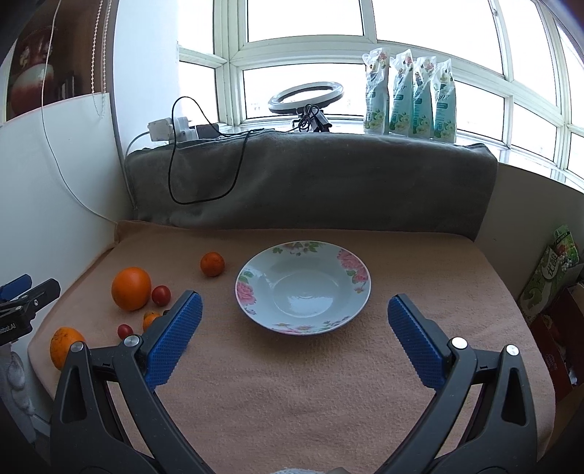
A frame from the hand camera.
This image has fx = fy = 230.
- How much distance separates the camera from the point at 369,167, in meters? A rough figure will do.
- The point at 369,167 sits about 0.35 meters away.
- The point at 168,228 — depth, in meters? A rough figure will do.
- The point at 168,228 sits about 0.47 meters away.
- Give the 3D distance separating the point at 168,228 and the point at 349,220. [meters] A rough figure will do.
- Looks like 0.40 meters.
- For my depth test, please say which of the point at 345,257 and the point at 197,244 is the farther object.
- My answer is the point at 197,244.
